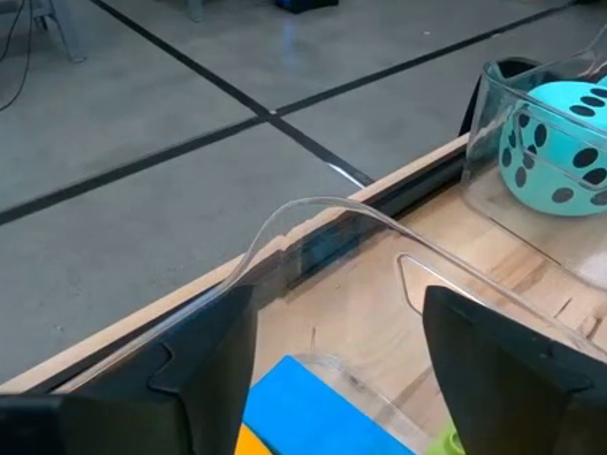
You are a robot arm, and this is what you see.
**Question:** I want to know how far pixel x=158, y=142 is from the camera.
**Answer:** 2015 millimetres

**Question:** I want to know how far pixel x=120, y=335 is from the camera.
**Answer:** 238 millimetres

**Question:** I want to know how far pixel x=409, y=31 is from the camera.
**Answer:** 3175 millimetres

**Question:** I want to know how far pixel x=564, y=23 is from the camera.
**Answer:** 3423 millimetres

